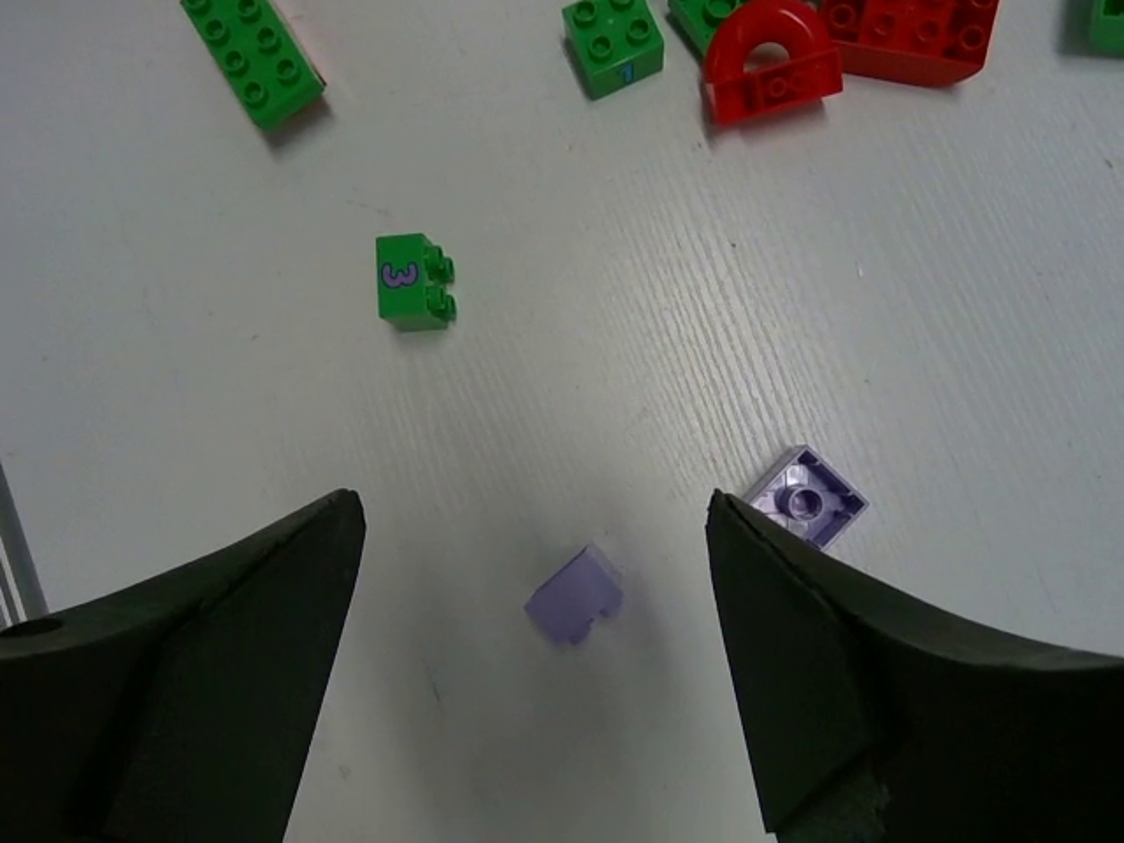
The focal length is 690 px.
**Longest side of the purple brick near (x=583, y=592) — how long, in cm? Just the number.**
3.2

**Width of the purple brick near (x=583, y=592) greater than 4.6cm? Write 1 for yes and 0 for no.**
0

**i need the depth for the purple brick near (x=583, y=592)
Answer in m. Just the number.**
0.252

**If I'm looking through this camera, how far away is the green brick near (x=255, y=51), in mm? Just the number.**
278

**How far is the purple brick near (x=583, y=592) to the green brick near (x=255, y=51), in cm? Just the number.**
25.3

